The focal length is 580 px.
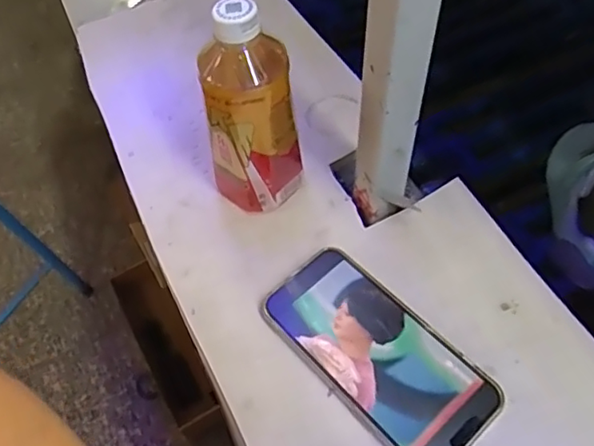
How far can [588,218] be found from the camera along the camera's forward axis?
0.50 metres

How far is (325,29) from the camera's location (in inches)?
29.99

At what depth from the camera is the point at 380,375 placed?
0.41 meters

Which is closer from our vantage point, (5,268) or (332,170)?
(332,170)

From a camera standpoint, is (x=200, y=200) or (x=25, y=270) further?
(x=25, y=270)

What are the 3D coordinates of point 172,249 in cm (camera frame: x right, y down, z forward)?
(-10.6, 2.3, 48.6)

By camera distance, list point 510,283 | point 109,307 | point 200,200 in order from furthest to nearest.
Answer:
point 109,307
point 200,200
point 510,283

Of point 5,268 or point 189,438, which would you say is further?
point 5,268

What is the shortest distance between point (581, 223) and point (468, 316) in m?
0.14

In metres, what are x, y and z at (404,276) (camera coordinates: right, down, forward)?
(0.083, 0.040, 0.468)

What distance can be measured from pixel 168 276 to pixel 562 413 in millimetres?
293

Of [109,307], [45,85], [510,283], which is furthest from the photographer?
[45,85]

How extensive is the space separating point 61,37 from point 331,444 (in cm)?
159.6

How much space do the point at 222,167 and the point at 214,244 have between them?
0.216 feet

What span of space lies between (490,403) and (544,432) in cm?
3.8

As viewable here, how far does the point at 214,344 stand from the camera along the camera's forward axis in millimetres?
435

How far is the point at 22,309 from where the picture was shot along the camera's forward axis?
1.26m

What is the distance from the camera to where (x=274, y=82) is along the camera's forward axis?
0.39 meters

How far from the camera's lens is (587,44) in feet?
2.19

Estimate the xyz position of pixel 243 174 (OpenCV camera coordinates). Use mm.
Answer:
(-43, -38, 454)

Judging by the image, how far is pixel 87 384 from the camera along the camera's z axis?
3.800ft

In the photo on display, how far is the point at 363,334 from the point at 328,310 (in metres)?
0.03

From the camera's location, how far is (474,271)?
1.527 feet
